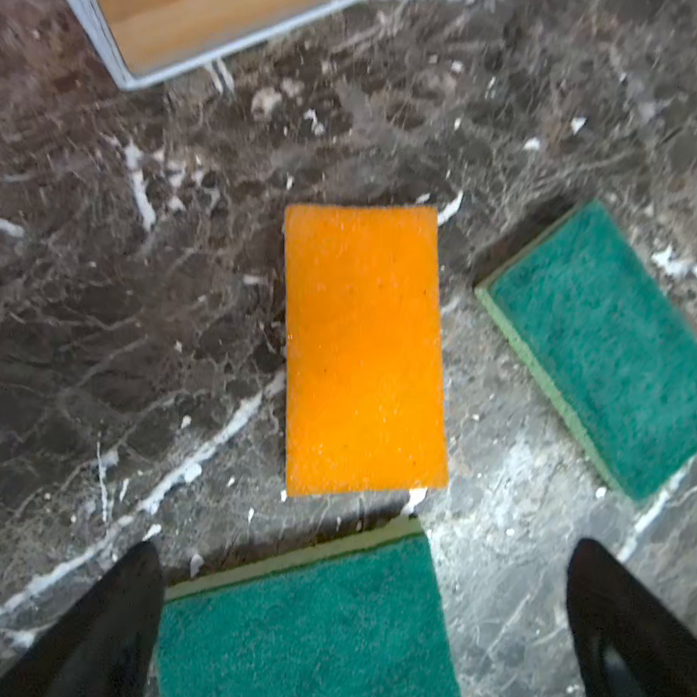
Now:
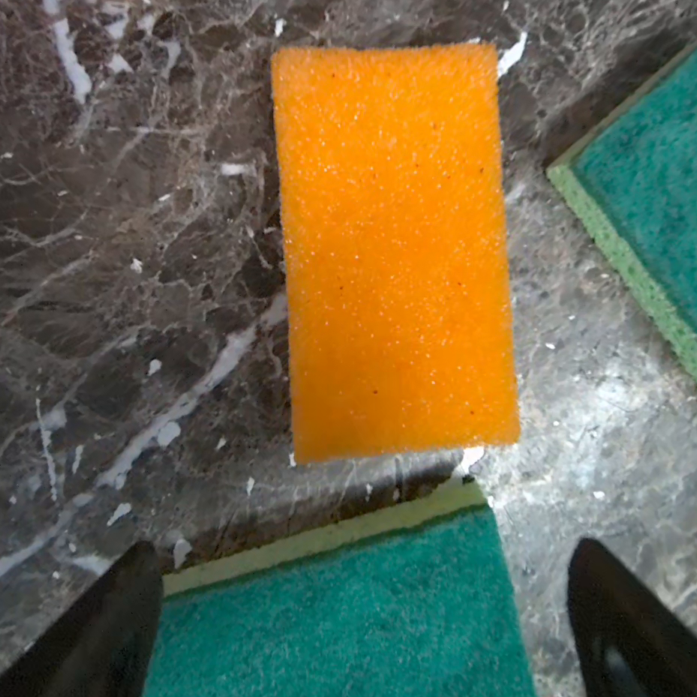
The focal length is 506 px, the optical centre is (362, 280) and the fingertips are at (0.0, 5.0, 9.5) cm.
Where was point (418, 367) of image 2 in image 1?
[377, 429]
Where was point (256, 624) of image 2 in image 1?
[253, 616]
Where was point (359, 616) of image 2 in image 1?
[327, 613]
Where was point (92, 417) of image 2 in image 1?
[137, 458]
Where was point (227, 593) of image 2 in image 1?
[233, 591]
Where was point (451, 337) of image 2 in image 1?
[400, 408]
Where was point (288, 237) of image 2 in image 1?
[289, 334]
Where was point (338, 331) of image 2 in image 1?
[322, 401]
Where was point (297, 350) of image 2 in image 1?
[292, 413]
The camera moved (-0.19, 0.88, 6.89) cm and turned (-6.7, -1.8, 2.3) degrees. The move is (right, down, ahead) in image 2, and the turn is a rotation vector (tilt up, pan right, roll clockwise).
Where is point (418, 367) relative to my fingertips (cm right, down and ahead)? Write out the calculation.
Same point in image 1: (377, 429)
Lens distortion: small
Corrected for the turn = (377, 429) rotated by (6.7, 1.8, -2.3) degrees = (397, 366)
Shift in x = 397 − 418 = -21 px
Pixels from centre = 397 − 362 = 35 px
Depth = (focal length × move right − pixels from centre × move ahead) ÷ shift = (506 × (-0.19) − 35 × 6.89) ÷ (-21) = (-96.14 − 241.15) ÷ (-21) = -337.29 ÷ (-21) = 16.1 cm
Right of the camera ≈ 1.8 cm
Down from the camera ≈ 2.6 cm
Offset = (right, down, depth) − fingertips = (1.8, 2.6, 16.1) − (0.0, 5.0, 9.5) = (1.8, -2.4, 6.6) cm
Would the fingertips close on that exact spot? no
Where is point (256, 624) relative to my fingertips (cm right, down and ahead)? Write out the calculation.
Same point in image 1: (253, 616)
Lens distortion: small
Corrected for the turn = (253, 616) rotated by (6.7, 1.8, -2.3) degrees = (288, 538)
Shift in y = 538 − 624 = -86 px
Pixels from centre = 538 − 280 = 258 px
Depth = (focal length × move down − pixels from centre × move ahead) ÷ shift = (506 × 0.88 − 258 × 6.89) ÷ (-86) = (445.28 − 1777.62) ÷ (-86) = -1332.34 ÷ (-86) = 15.5 cm
Right of the camera ≈ -3.3 cm
Down from the camera ≈ 9.9 cm
Offset = (right, down, depth) − fingertips = (-3.3, 9.9, 15.5) − (0.0, 5.0, 9.5) = (-3.3, 4.9, 6.0) cm
Would the fingertips close on that exact spot? no
